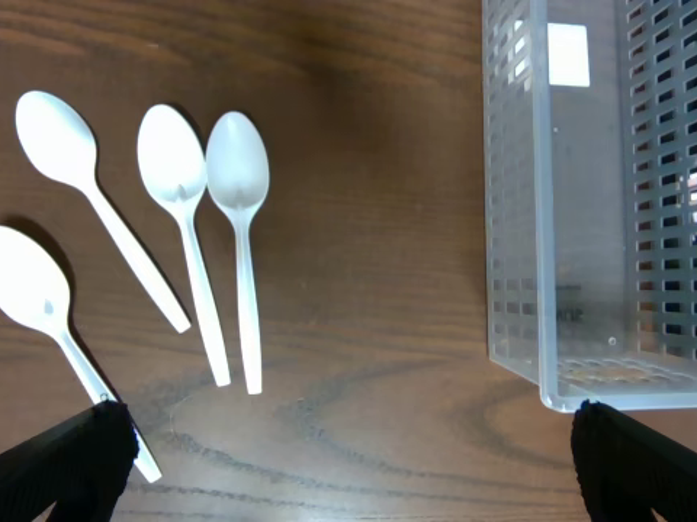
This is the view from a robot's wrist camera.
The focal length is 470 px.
Distance between the surface at (474, 279) and the surface at (320, 28) please
(Unit: cm) Tell me briefly. -> Straight line: 19.4 centimeters.
If I'm looking through this camera, how far away is the surface at (474, 279) in cm? Tell me briefly. -> Maybe 31.3 centimeters.
Looking at this photo, what's the depth of the surface at (74, 335) in cm? Tell me briefly. -> 27.4 centimeters from the camera.
how far away is the surface at (655, 250) from the camera in this shot
(Unit: cm) Tell me briefly. -> About 31.3 centimeters.
Taking depth into account, what's the distance between the surface at (349, 113) and the surface at (74, 335) in cm? Tell me briefly. -> Approximately 21.5 centimeters.
What distance is the surface at (609, 355) from the camera at in cm? Tell me briefly. -> Approximately 32.2 centimeters.
At what distance from the camera does the surface at (349, 113) appear in cm? Tell me briefly. -> Its depth is about 30.8 centimeters.
